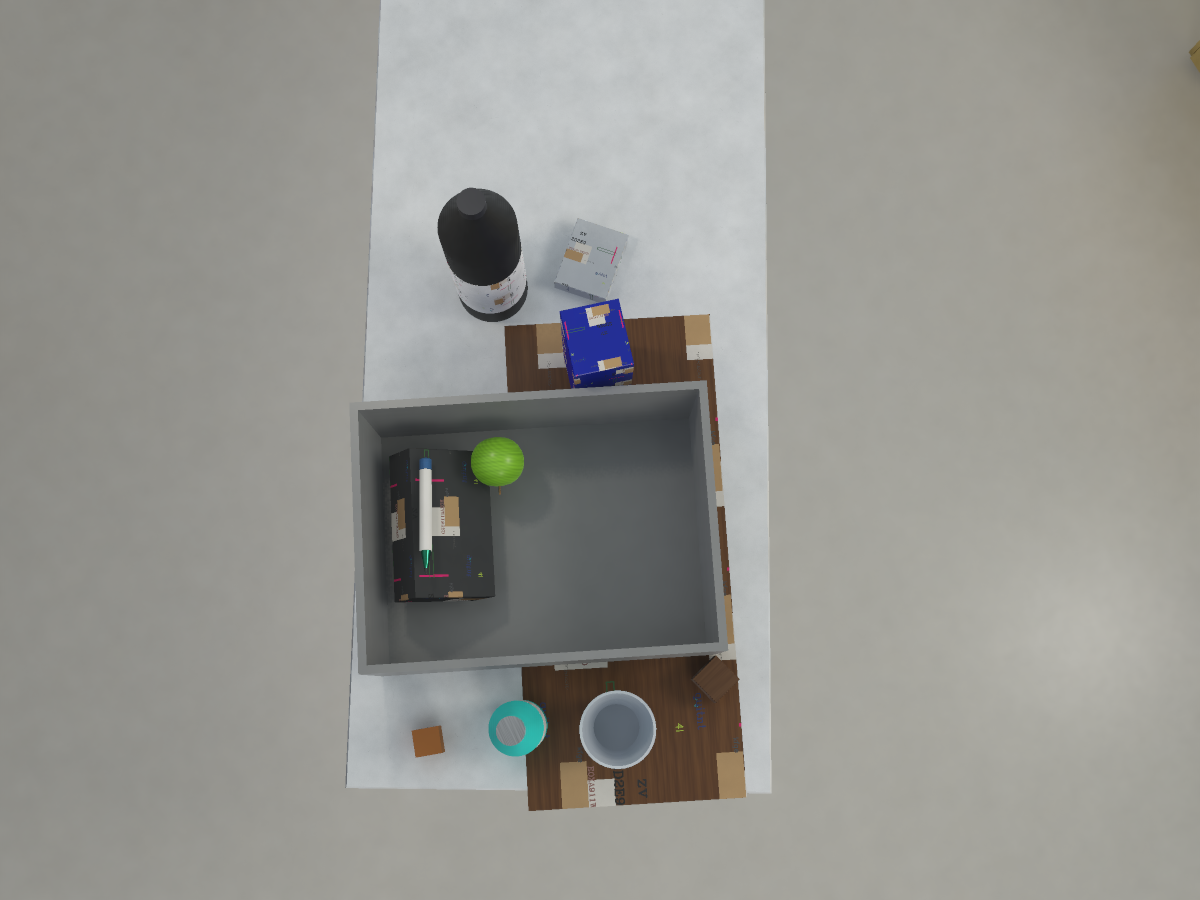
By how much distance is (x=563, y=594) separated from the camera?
5.419ft

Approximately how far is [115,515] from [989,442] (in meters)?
1.620

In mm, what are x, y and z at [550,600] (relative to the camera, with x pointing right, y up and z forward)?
(-60, -182, 1650)

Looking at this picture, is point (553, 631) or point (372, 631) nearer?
point (372, 631)

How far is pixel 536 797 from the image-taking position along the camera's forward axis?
5.291ft

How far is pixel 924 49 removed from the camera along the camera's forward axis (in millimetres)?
2672

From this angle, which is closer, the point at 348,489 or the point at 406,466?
the point at 406,466

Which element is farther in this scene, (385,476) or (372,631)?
(385,476)

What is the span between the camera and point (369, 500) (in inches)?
61.51

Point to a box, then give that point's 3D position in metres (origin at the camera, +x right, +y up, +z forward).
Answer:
(451, 529), at (-0.173, -0.093, 1.589)

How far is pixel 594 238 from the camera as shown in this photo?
1.708 metres

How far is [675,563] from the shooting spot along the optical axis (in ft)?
5.442

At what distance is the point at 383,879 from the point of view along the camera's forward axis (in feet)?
7.859

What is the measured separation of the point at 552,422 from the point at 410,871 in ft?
3.624

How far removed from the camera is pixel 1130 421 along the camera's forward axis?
2.544 metres

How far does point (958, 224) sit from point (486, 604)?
55.42 inches

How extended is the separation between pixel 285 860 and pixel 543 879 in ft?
1.494

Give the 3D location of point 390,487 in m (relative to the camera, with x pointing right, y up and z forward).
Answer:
(-0.248, -0.044, 1.615)
